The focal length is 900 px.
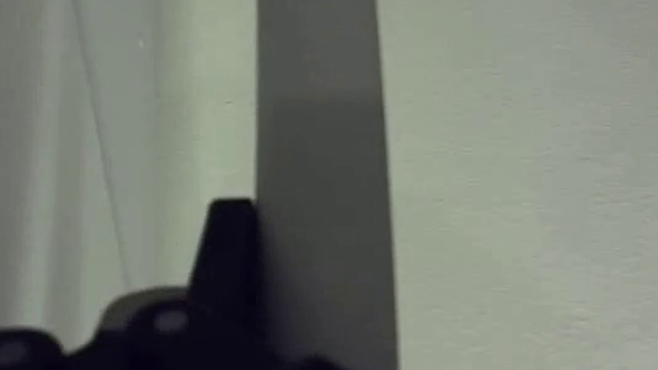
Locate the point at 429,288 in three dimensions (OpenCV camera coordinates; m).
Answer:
(0.101, 0.103, 0.909)

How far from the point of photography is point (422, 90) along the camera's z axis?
39.98 inches

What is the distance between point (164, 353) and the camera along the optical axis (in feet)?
0.363

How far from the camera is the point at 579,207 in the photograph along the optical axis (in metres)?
0.929

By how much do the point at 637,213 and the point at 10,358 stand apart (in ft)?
2.903

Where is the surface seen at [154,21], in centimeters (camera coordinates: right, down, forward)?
(-21.1, -19.9, 108.6)

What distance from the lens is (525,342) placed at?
0.873 m

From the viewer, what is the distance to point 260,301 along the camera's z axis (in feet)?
0.485

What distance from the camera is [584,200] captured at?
0.931 m

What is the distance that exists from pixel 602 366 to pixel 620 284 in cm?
8.5

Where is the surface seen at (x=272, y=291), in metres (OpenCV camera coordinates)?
(-0.009, 0.017, 0.149)

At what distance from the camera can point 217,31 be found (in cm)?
107.5

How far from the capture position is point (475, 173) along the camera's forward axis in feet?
3.154

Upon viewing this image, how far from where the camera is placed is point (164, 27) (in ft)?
3.575

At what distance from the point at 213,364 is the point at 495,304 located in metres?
0.811
